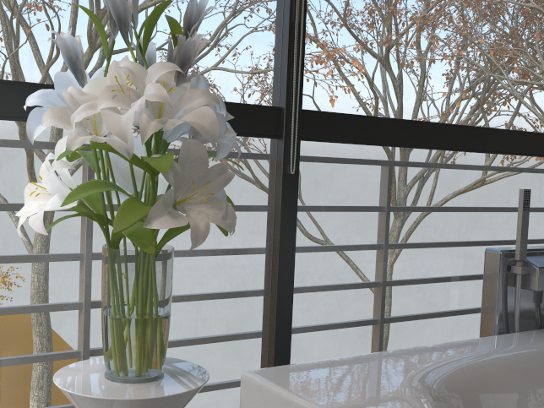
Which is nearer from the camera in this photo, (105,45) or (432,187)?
(105,45)

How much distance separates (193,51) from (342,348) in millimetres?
2384

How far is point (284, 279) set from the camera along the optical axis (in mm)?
2222

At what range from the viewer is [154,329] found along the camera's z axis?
146cm

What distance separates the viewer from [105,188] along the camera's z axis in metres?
1.35

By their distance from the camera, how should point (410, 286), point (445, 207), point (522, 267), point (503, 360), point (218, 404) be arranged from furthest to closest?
1. point (445, 207)
2. point (410, 286)
3. point (218, 404)
4. point (522, 267)
5. point (503, 360)

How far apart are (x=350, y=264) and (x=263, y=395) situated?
15826mm

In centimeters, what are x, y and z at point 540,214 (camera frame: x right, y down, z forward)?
(151, 6, 418)

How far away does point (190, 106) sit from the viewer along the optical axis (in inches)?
54.0

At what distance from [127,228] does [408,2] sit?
3039 millimetres

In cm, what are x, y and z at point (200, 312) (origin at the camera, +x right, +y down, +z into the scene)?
(-32, 49, 334)

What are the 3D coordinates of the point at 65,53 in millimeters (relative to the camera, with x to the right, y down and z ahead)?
(-383, -279, 1406)

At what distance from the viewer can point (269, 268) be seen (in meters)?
4.87

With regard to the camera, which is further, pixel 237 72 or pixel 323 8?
pixel 237 72

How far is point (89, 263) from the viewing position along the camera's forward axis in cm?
508

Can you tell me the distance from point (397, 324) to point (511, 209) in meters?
2.27

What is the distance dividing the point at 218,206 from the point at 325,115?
0.95m

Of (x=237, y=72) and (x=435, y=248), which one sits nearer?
(x=435, y=248)

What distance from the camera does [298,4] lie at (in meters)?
2.18

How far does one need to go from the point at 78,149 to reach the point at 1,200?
49.7ft

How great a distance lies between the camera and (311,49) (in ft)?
12.1

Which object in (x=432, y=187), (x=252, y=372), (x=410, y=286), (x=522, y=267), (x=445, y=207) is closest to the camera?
(x=252, y=372)

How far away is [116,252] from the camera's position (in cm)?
144
